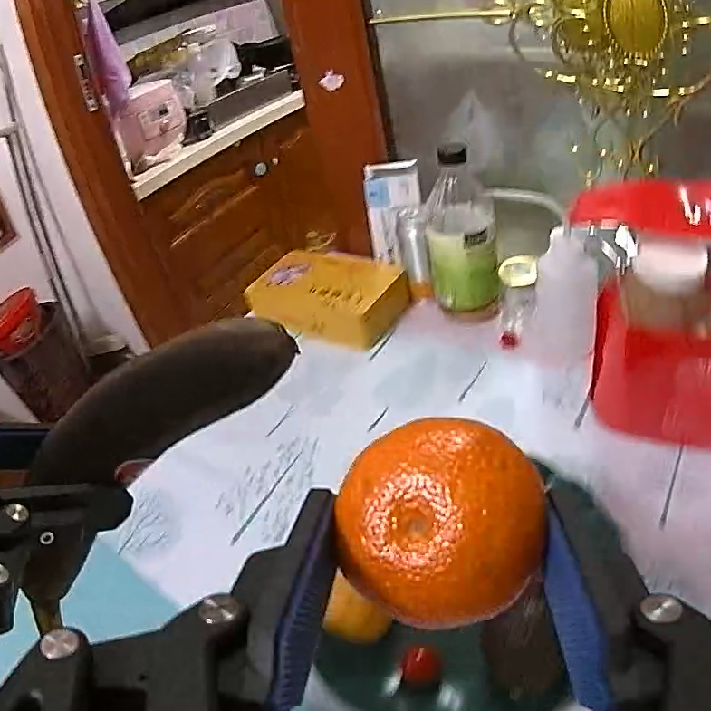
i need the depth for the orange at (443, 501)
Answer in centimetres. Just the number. 10.2
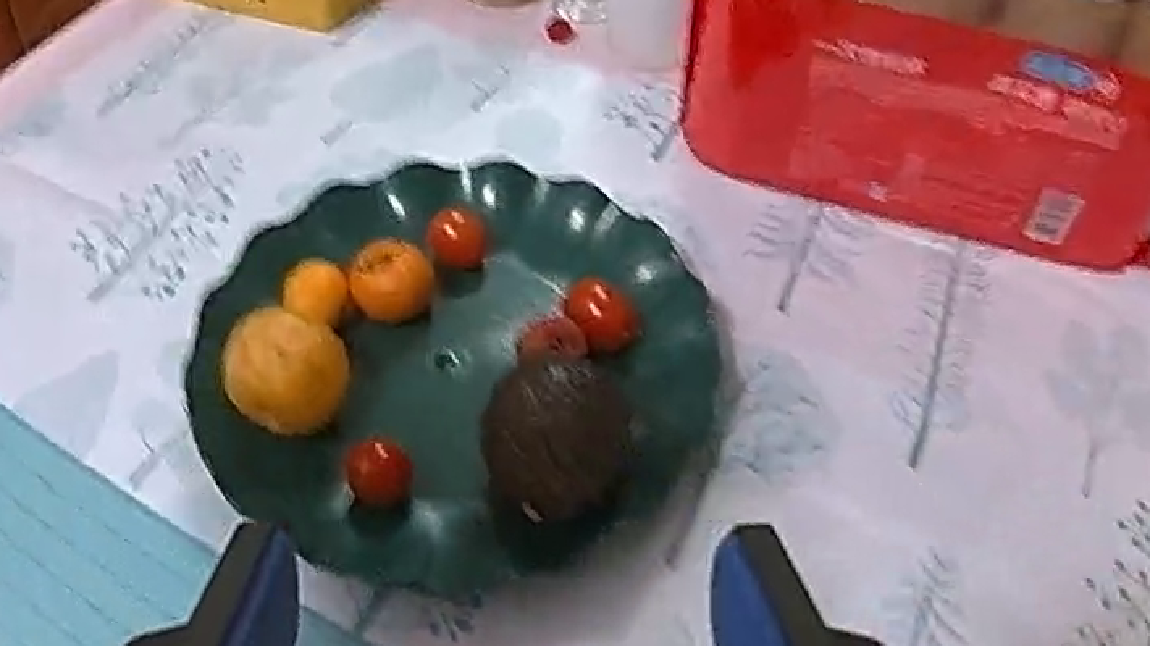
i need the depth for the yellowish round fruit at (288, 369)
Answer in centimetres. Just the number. 39.8
